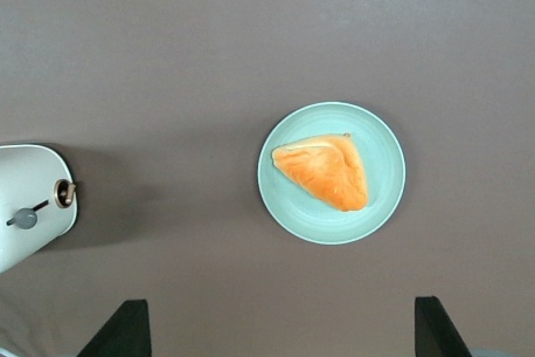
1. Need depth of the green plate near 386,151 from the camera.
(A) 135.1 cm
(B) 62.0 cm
(B)
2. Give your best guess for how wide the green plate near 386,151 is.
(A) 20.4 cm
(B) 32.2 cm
(A)
